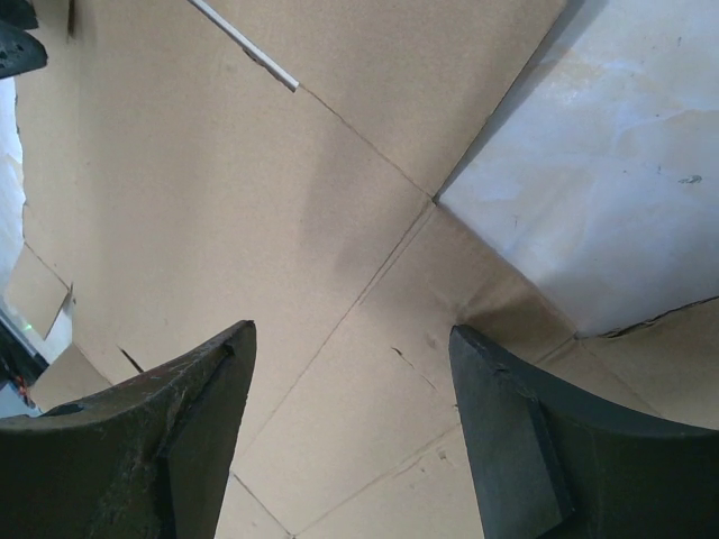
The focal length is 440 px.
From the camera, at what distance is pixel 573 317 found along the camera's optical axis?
0.417 feet

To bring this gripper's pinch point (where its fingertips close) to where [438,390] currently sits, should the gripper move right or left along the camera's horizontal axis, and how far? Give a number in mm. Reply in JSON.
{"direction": "right", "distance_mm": 34}

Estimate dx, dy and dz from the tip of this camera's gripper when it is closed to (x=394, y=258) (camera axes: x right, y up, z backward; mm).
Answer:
(16, 25, -5)

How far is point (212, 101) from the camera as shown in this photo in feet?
0.559

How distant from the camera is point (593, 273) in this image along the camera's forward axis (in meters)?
0.119

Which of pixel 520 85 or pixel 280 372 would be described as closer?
pixel 520 85

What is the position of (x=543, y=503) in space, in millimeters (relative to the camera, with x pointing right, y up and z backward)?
(31, -39, -74)

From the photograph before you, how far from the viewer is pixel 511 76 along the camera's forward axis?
0.110 m

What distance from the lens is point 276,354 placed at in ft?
0.713

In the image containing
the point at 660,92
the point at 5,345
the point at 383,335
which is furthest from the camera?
the point at 5,345

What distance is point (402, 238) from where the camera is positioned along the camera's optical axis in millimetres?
148

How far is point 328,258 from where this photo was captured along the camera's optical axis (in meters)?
0.171

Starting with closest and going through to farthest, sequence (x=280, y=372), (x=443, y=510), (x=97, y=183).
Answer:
(x=443, y=510)
(x=280, y=372)
(x=97, y=183)

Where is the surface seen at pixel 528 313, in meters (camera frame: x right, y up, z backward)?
(0.052, -0.012, -0.134)

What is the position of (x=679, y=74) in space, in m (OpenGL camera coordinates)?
(0.068, 0.042, -0.092)

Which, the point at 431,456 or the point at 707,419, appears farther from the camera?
the point at 431,456

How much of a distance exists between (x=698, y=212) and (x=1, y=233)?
18.62 inches

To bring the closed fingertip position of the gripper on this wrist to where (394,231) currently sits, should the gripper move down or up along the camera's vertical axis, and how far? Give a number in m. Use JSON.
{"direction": "up", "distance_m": 0.034}

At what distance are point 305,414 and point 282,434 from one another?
0.032 meters

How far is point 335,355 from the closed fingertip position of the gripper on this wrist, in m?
0.047

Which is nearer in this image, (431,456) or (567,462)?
(567,462)

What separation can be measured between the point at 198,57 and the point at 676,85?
0.154 m

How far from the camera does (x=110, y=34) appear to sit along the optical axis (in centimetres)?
18.8

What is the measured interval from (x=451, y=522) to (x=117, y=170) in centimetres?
24.0

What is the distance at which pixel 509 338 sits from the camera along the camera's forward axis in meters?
0.142

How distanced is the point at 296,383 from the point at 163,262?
0.100 meters

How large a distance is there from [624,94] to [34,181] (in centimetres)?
34.1
